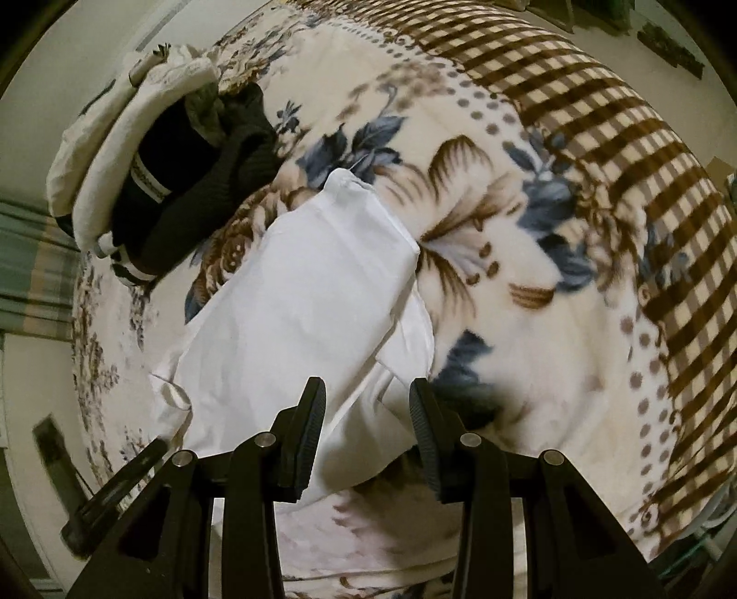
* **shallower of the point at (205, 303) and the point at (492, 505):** point at (492, 505)
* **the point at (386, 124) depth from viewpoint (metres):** 0.208
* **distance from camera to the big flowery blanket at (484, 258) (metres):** 0.169
